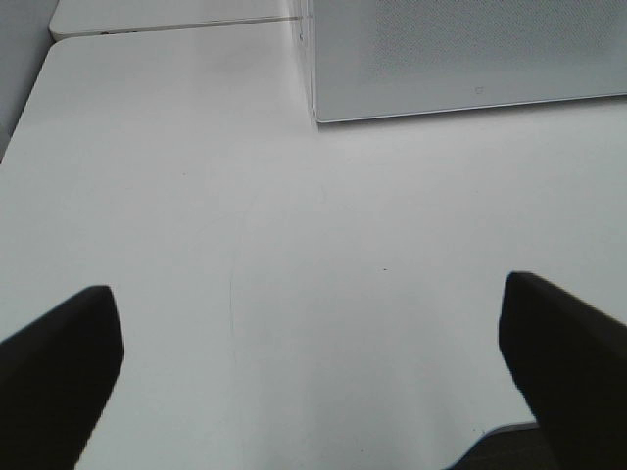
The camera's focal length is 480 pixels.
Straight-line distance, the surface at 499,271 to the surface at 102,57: 591mm.
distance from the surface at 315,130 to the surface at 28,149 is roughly 330mm
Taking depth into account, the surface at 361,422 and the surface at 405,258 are 150mm apart.
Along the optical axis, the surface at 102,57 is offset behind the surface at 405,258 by 246mm.
